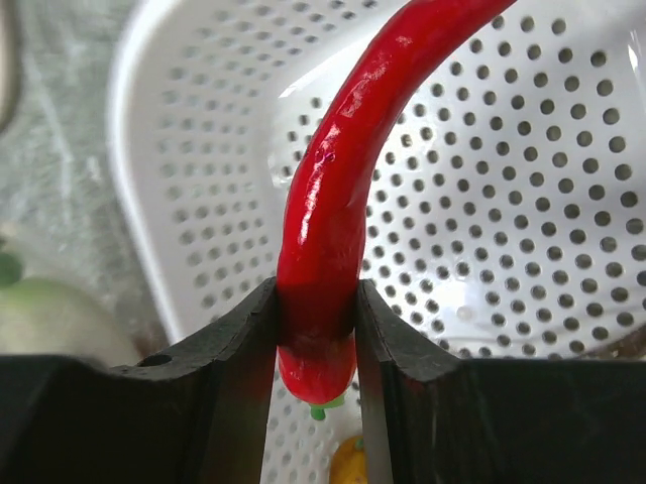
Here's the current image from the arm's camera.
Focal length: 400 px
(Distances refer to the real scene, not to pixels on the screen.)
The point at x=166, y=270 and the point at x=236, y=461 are 12.4 centimeters apart.
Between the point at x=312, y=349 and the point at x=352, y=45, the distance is 15.5 centimeters.
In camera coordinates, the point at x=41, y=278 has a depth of 26.7 centimeters.
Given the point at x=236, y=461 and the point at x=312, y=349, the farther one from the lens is the point at x=312, y=349.
